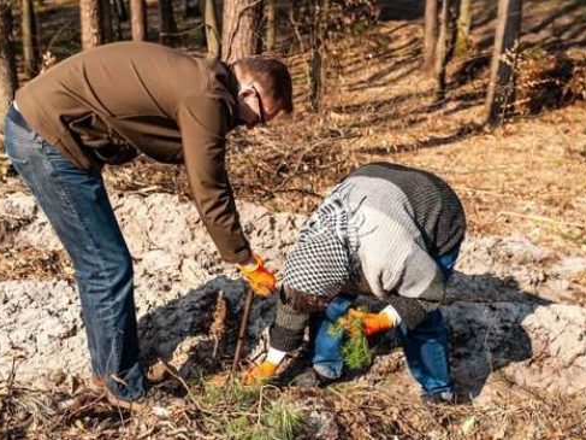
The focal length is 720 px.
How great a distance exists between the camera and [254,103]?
2489 mm

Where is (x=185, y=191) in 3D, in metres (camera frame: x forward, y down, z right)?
(5.11, -0.21, -0.76)

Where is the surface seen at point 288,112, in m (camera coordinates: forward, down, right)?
(2.56, -0.38, -0.02)

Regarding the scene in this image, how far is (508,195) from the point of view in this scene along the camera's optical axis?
6307mm

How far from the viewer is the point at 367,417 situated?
3093mm

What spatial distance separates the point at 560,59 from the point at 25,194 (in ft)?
24.3

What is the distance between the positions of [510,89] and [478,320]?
17.4 ft

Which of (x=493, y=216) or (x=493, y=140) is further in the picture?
(x=493, y=140)

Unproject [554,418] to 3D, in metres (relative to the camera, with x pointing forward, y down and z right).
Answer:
(3.23, 0.87, 1.15)

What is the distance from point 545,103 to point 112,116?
26.5 feet

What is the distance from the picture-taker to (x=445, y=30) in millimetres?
9836

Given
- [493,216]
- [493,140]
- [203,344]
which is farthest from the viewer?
[493,140]

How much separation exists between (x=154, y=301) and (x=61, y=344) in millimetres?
519

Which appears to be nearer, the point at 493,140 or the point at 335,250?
the point at 335,250

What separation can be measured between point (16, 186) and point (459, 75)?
8.26m

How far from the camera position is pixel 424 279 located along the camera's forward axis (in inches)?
110

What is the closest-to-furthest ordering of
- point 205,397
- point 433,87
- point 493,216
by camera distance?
point 205,397 → point 493,216 → point 433,87

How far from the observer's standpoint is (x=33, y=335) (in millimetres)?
3446

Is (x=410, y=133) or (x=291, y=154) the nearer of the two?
(x=291, y=154)

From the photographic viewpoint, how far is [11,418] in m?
2.80

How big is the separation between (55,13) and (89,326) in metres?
24.6

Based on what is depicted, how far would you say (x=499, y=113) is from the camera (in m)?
8.97

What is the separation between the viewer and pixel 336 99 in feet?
28.2
